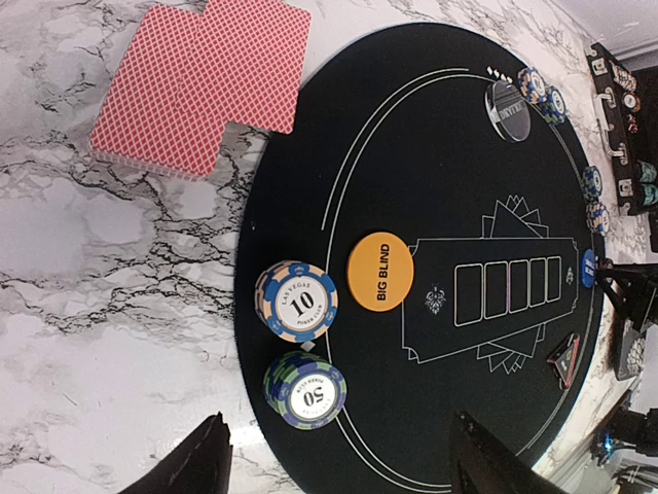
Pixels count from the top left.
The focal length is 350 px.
Q1. Do I correct left or right to get aligned with the orange big blind button?
A1. right

Q2. Camera distance of the orange big blind button?
A2. ~213 mm

